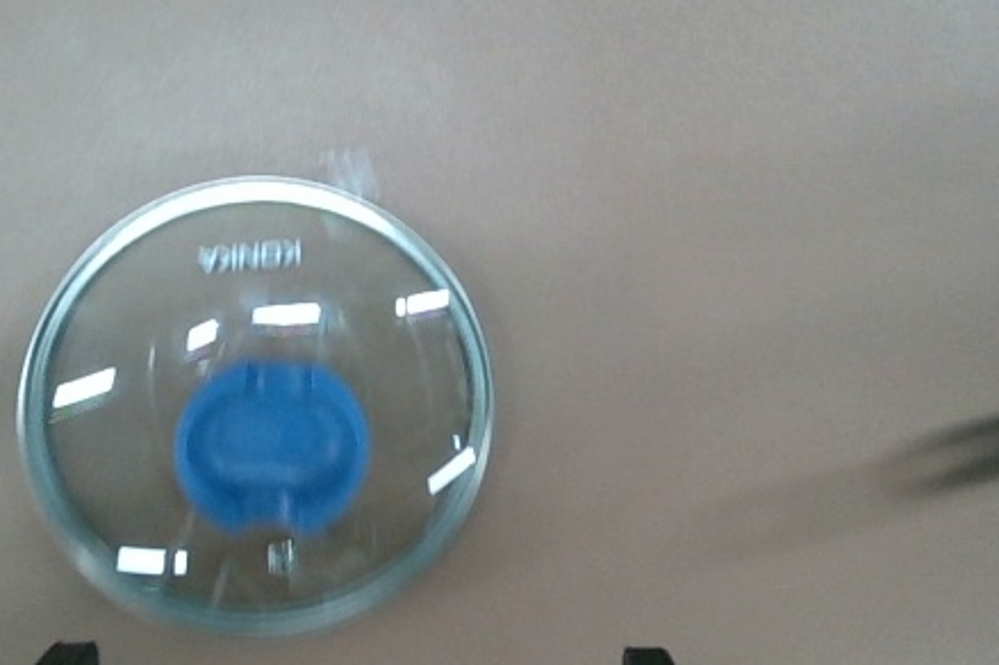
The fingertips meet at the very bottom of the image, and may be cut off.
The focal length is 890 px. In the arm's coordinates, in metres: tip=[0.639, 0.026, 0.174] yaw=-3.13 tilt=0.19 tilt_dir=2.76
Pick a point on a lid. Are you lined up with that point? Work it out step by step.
Lid: at (256, 388)
Going straight down, the gripper lands at: (314, 435)
Gap right in the image ≈ -0.020 m
Gap up in the image ≈ 0.017 m
Image right, in the arm's axes = (cos(yaw), sin(yaw)) = (cos(-3.13), sin(-3.13)) = (-1.000, -0.012)
Image up, in the arm's axes = (-sin(yaw), cos(yaw)) = (0.012, -1.000)
Move = gap right × image right + gap up × image up = -0.020 × (-1.000, -0.012) + 0.017 × (0.012, -1.000) = (0.020, -0.017) m
Goal = tip + move = (0.639, 0.026) + (0.020, -0.017) = (0.659, 0.009) m
Distance to move = √(0.020² + (-0.017)²) = 0.026 m
Lined up (within 0.02 m)? 0.026 ≥ 0.02, so no
